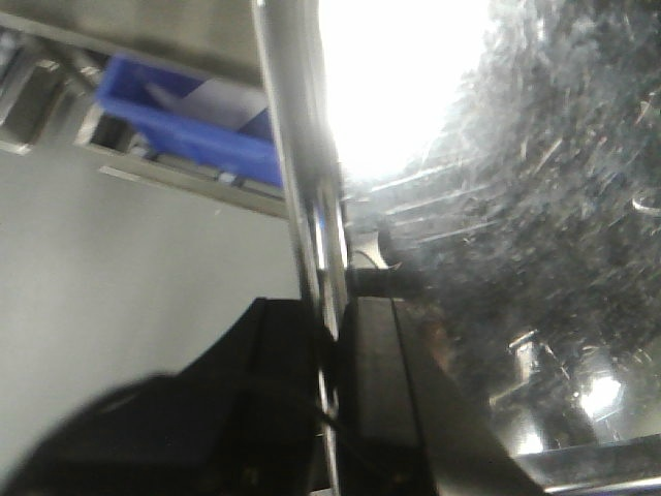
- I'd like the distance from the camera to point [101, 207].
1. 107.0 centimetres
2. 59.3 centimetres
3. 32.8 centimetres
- 1
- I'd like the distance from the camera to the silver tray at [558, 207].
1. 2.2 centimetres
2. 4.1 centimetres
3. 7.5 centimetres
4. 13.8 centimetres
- 4
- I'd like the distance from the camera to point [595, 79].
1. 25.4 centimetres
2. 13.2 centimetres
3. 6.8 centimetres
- 2
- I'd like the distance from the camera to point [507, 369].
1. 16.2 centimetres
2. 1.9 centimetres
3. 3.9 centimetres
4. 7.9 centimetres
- 1
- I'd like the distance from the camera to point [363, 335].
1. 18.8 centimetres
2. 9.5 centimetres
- 2
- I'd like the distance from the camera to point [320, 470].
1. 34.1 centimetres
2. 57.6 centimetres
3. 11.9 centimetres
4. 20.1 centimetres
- 3
